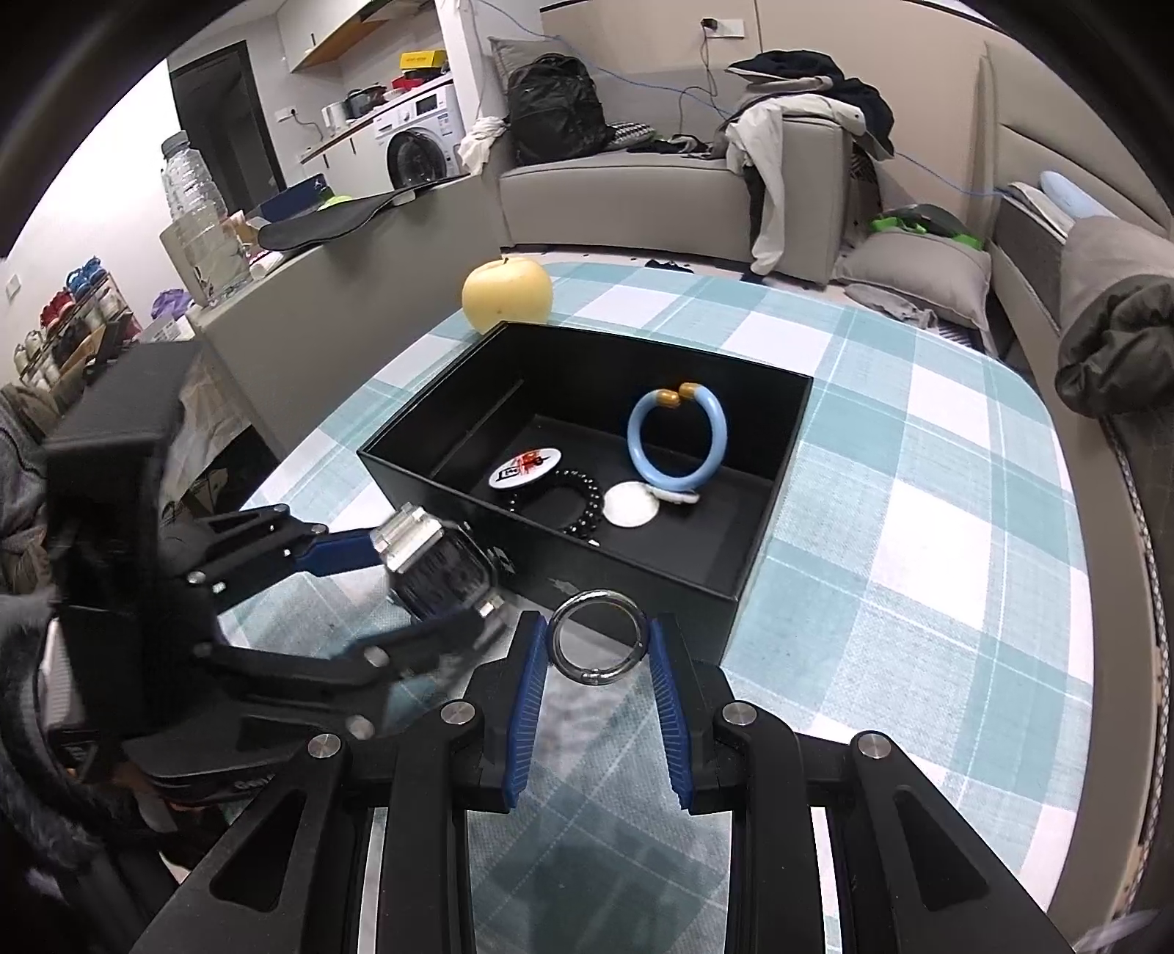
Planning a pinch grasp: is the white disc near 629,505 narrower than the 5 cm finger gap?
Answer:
yes
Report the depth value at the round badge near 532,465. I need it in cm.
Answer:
24.1 cm
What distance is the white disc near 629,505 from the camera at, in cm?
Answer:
23.2 cm
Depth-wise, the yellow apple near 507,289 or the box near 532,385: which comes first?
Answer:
the box
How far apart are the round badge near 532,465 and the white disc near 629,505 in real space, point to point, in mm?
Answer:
57 mm
